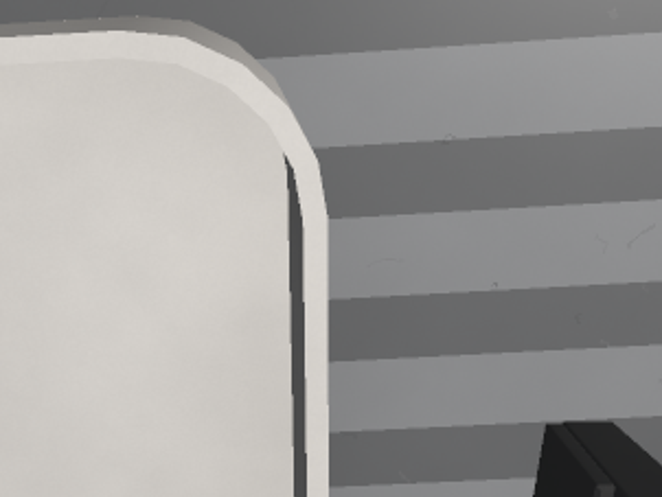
Going straight from the surface at (430,108) to the surface at (204,360) covers 0.083m.
The surface at (290,449) has a depth from the camera of 0.223m.
The camera depth at the surface at (566,342) is 0.226m.
The surface at (29,222) has a depth from the camera of 0.193m.
